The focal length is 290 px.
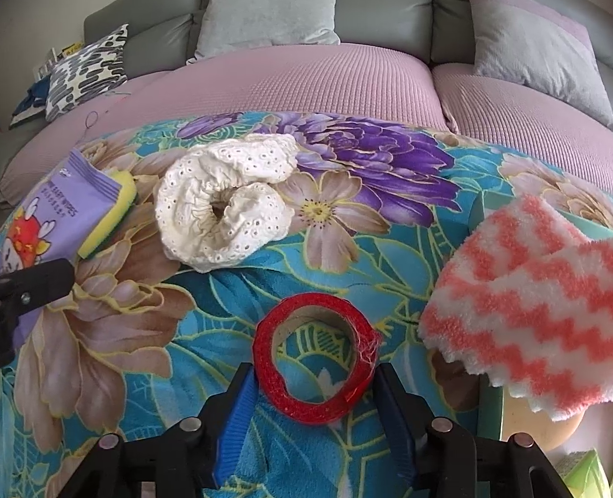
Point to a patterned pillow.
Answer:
[87, 65]

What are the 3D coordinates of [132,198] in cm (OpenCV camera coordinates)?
(-14.2, -4.6, 20.5)

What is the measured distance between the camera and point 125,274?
164 millimetres

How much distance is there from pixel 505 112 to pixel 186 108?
18.32 inches

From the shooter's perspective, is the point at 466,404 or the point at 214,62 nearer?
the point at 466,404

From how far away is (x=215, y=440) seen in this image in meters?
0.062

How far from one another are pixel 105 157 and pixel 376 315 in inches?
14.34

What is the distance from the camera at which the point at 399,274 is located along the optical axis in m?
0.146

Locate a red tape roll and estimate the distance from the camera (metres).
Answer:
(307, 408), 0.096 metres

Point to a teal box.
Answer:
(490,207)

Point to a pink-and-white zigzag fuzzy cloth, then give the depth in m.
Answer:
[556, 301], 0.069 m

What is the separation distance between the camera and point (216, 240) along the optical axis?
16.0cm

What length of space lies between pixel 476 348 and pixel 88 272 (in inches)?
9.51

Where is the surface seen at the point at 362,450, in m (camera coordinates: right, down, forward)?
(0.023, 0.080, 0.093)

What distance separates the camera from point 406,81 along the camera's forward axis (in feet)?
1.261

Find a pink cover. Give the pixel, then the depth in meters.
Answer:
(288, 85), 0.364 meters

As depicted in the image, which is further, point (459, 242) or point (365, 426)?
point (459, 242)

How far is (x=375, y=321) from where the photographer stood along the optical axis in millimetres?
131

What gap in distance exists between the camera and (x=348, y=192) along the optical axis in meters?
0.191

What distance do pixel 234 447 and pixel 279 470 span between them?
37mm

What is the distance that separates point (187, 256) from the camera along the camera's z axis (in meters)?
0.156

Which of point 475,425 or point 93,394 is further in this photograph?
point 93,394
